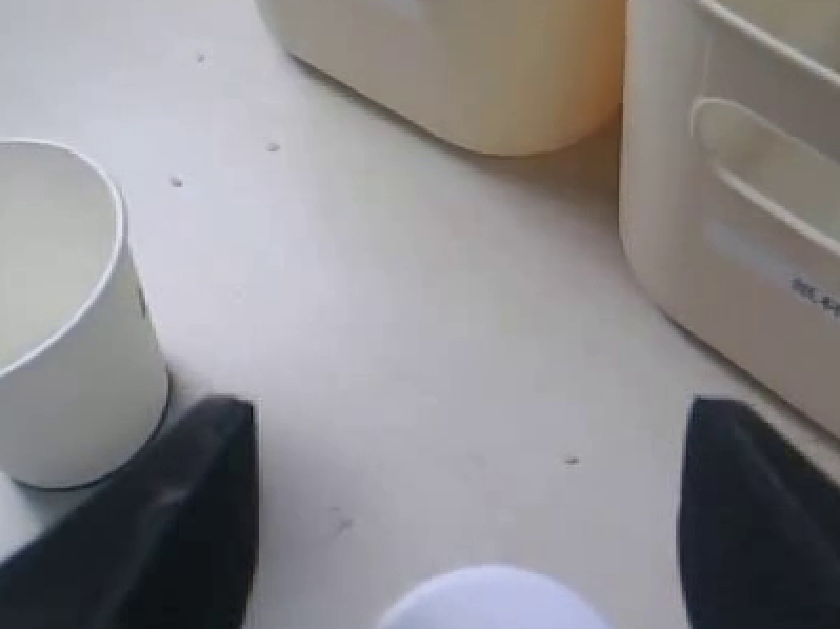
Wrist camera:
approach-axis distance from fingertips to the handle cutout at pixel 784,175 (cm):
23
the handle cutout at pixel 784,175 L-R distance from jaws (cm; positive means left):
-11
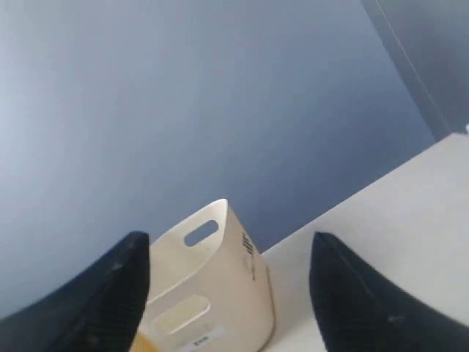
approach-axis distance from fingertips to the handle cutout at pixel 187,311 (cm):
31
the handle cutout at pixel 187,311 L-R distance from jaws (cm; count left as positive):
6
